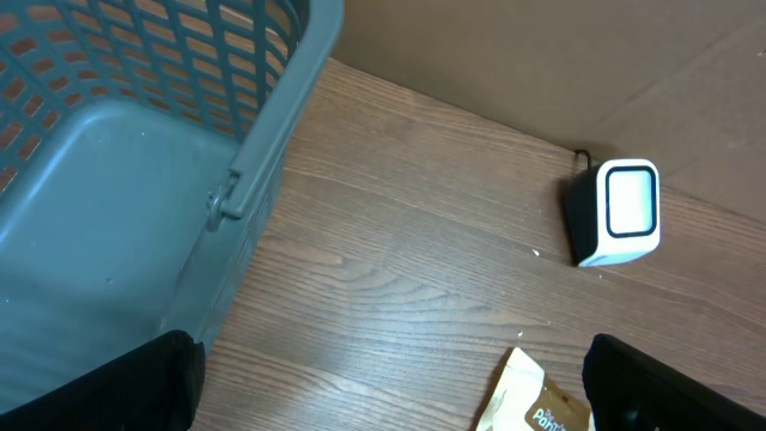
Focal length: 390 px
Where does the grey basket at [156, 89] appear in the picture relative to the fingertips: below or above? above
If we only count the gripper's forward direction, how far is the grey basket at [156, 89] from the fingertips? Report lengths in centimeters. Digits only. 34.8
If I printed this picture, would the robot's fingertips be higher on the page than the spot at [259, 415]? yes
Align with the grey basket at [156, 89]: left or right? left
